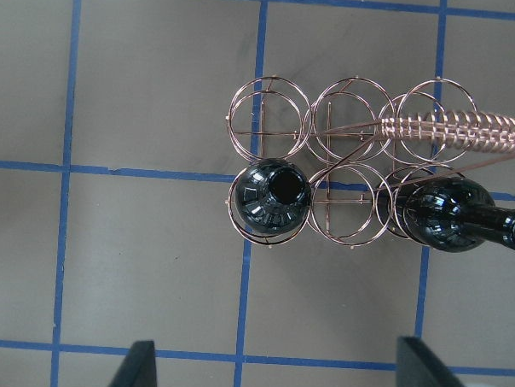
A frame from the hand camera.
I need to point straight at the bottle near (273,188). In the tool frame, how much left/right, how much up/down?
0.7 cm to the right, 5.7 cm up
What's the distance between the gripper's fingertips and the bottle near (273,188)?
12.6 cm
